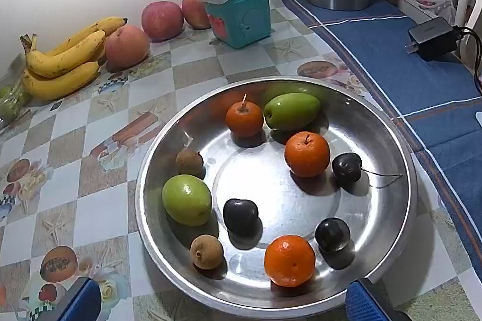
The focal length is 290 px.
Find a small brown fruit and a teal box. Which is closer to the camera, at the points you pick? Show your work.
Small brown fruit: pixel (205, 248), depth ≈ 21.4 cm
Teal box: pixel (239, 22), depth ≈ 34.4 cm
Comparison: 21.4 < 34.4
Closer: small brown fruit
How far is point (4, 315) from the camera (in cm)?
24.1
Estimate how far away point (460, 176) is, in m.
0.21
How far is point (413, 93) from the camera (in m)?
0.28
